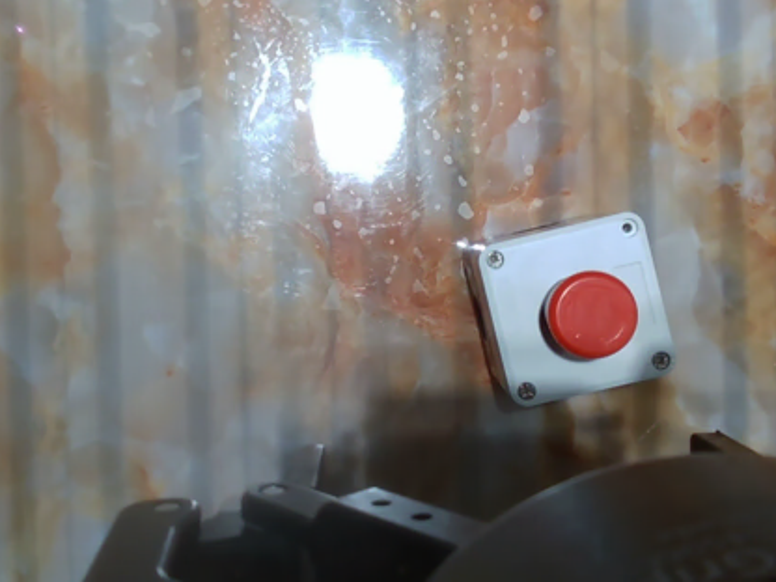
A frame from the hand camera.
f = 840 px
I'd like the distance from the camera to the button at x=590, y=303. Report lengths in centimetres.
33.5 cm.
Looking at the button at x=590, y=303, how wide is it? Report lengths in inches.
1.4 in.
